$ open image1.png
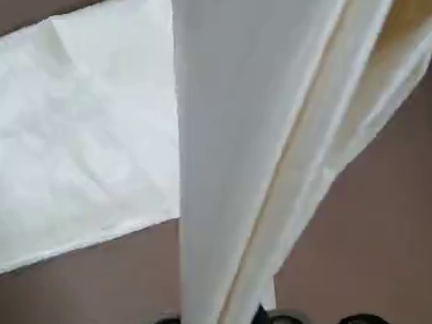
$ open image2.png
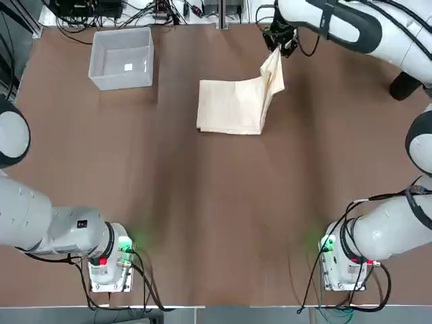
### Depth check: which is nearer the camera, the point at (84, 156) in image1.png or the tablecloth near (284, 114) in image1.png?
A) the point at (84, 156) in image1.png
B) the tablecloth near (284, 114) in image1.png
B

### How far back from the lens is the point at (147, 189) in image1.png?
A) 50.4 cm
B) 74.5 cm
A

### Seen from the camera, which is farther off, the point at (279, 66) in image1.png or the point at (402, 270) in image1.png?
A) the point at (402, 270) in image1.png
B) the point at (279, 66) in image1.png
A

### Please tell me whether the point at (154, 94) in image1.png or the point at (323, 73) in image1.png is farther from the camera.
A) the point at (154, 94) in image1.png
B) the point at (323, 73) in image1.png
A

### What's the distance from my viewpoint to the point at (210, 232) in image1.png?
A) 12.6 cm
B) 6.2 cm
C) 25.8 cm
A

